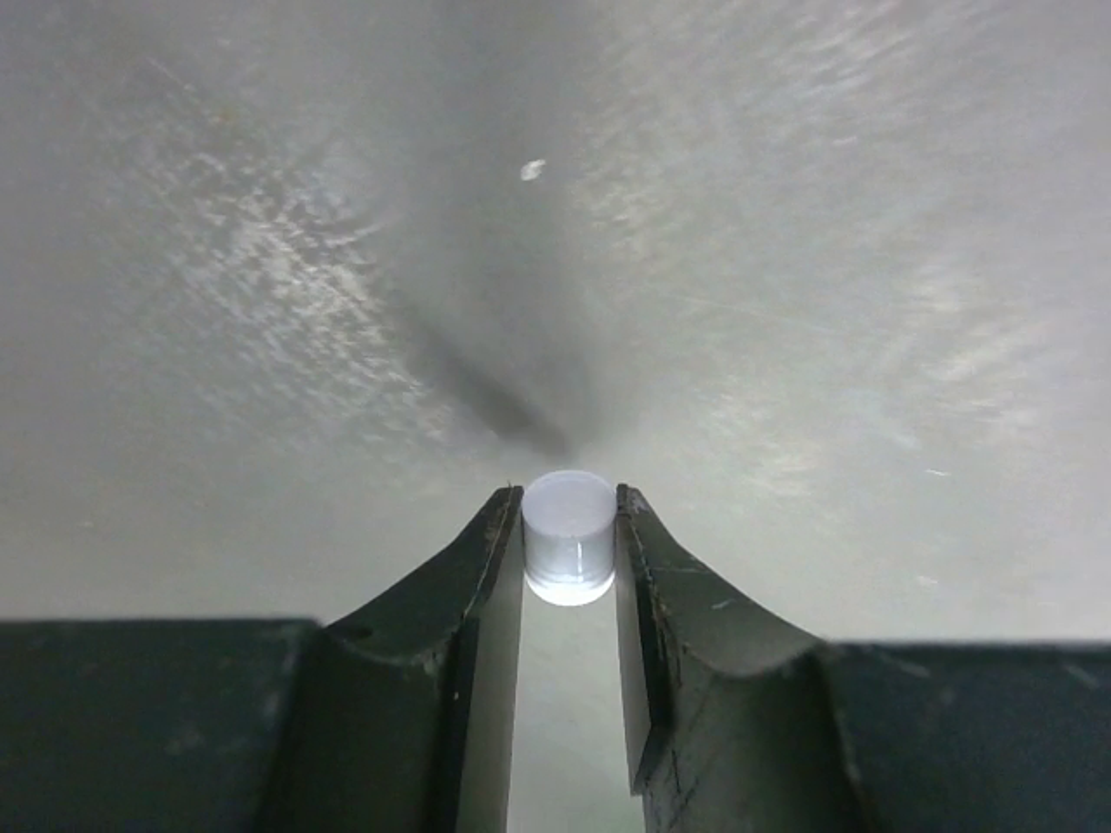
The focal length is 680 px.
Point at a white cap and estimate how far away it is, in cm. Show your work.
Position in the image: (568, 507)
Endpoints: (569, 471), (569, 604)
Size in pixels = 604 - 471 = 133 px
True size ≈ 2.7 cm
Depth = focal length × true size / size in pixels = 680 × 2.7 / 133 = 13.8 cm
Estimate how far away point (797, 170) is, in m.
0.130
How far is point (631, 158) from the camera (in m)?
0.124
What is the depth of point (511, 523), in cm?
12.1
